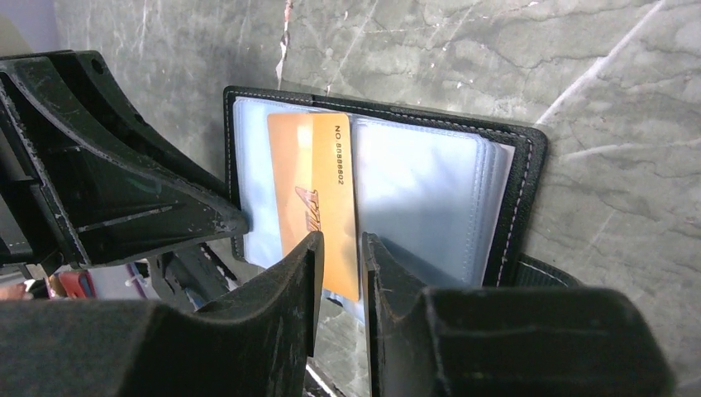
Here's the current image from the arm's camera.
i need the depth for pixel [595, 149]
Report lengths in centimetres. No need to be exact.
About 10 cm.
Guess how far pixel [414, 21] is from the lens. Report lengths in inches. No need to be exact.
That's 5 in.
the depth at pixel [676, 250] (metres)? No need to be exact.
About 0.09 m.
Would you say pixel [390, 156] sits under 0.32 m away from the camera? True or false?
true
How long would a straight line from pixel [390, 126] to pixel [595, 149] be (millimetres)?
They're about 68 mm apart.
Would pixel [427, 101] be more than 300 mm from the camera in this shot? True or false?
false
